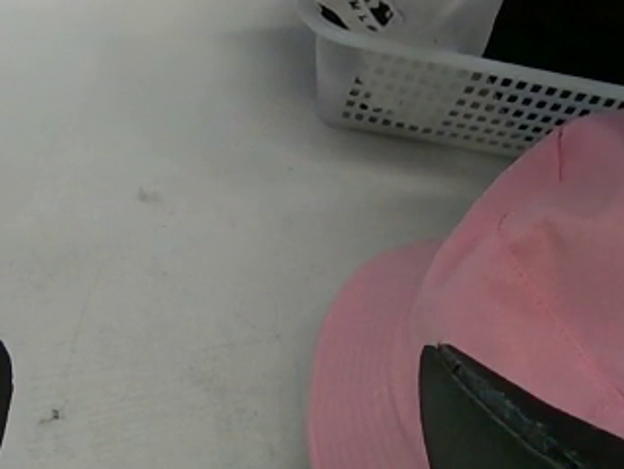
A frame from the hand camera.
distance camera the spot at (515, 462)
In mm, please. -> That's 99 millimetres.
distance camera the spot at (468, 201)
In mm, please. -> That's 585 millimetres.
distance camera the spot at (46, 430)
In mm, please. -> That's 392 millimetres.
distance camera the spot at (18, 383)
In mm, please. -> That's 406 millimetres.
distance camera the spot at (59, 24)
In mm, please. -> That's 619 millimetres.
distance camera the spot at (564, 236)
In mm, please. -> That's 249 millimetres.
